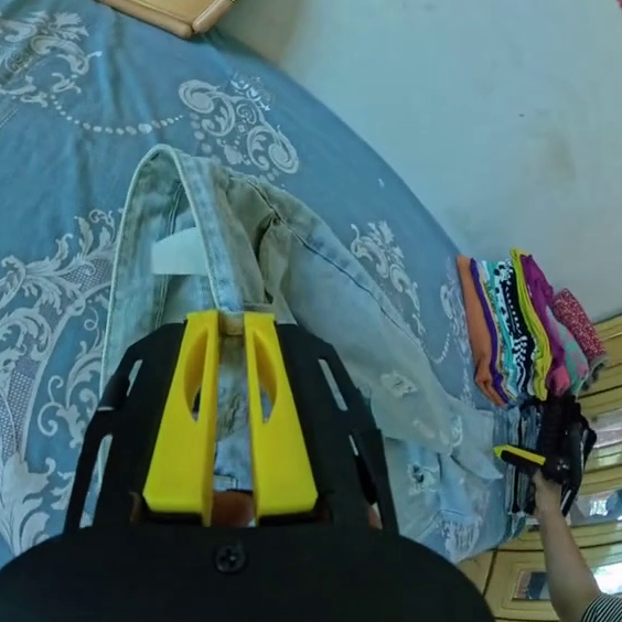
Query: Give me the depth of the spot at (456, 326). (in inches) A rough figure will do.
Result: 32
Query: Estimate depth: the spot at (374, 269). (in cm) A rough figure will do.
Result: 56
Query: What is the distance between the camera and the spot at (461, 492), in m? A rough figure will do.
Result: 0.50
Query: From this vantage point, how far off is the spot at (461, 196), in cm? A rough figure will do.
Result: 88
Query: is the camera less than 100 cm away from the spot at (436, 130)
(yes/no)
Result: Yes.
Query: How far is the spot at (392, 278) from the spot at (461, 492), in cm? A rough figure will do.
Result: 43
